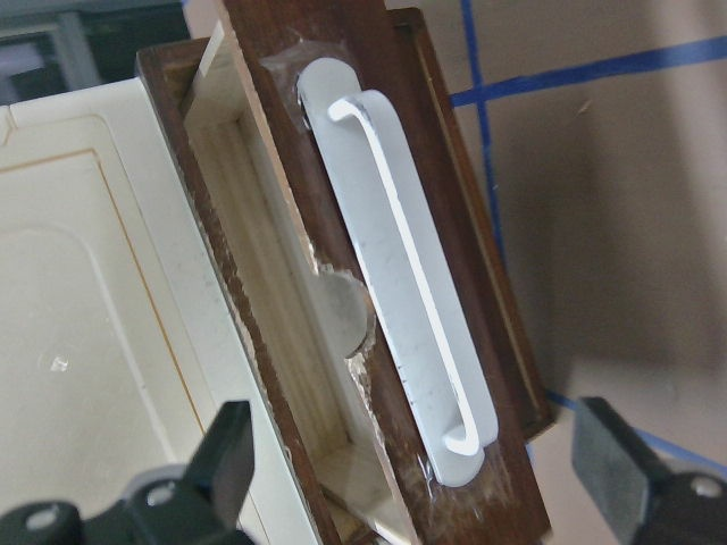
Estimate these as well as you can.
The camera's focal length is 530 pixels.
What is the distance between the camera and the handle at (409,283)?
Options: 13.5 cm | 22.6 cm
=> 22.6 cm
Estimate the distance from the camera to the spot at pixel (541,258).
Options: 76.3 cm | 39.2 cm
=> 39.2 cm
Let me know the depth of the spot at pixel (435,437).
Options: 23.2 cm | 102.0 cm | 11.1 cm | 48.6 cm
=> 23.2 cm
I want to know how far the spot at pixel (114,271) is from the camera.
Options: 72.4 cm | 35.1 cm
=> 35.1 cm
